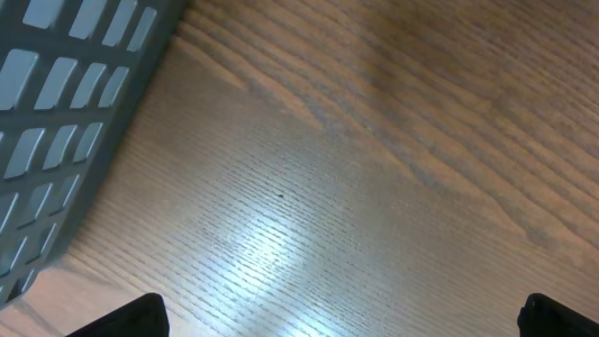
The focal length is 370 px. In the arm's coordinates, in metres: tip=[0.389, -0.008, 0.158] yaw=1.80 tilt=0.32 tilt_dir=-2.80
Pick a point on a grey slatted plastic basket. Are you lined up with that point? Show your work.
Grey slatted plastic basket: at (73, 38)
Spot straight below the gripper: (347, 202)
Gap right in the image: about -0.117 m
Gap up in the image: about 0.086 m
Image right, in the arm's axes = (cos(yaw), sin(yaw)) = (cos(1.80), sin(1.80)) = (-0.227, 0.974)
Image up, in the arm's axes = (-sin(yaw), cos(yaw)) = (-0.974, -0.227)
Move = gap right * image right + gap up * image up = -0.117 * (-0.227, 0.974) + 0.086 * (-0.974, -0.227) = (-0.057, -0.133) m
New position = tip + move = (0.389, -0.008) + (-0.057, -0.133) = (0.332, -0.141) m
Length of the move = sqrt((-0.057)^2 + (-0.133)^2) = 0.145 m
Lined up (within 0.02 m)? 0.145 >= 0.02, so no
